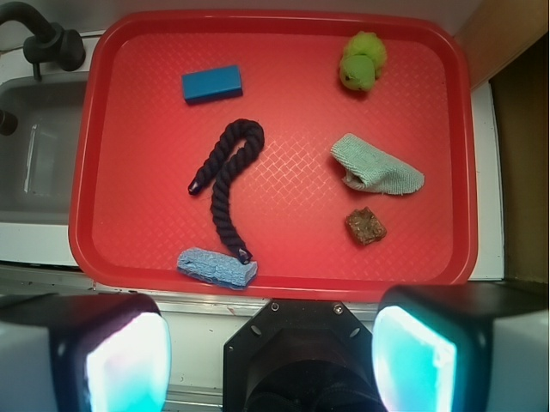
Question: How long would the bright blue block located at (212, 83) be if I held it up to a ruler? Report lengths in centimetres. No need to be exact. Tell me briefly.
Answer: Estimated 6 cm.

Question: What depth would a depth sensor at the camera report for the bright blue block located at (212, 83)? Report lengths in centimetres. No need to be exact. Tell me briefly.
Answer: Close to 29 cm.

Question: Measure the blue sponge located at (216, 267) to the green plush toy located at (361, 59), straight line. Report lengths in centimetres. No need to be exact. Tell me briefly.
Answer: Approximately 25 cm.

Question: How long is the blue sponge located at (216, 267) please? Report lengths in centimetres. No need to be exact. Answer in a sentence.
Answer: I'd put the blue sponge located at (216, 267) at 7 cm.

Question: Quick one: is the blue sponge located at (216, 267) under 6 cm wide? (yes/no)
Answer: yes

Question: In this picture, how far from the camera is the red tray located at (275, 19)? Report lengths in centimetres. No need to be exact. Tell me briefly.
Answer: Depth: 29 cm.

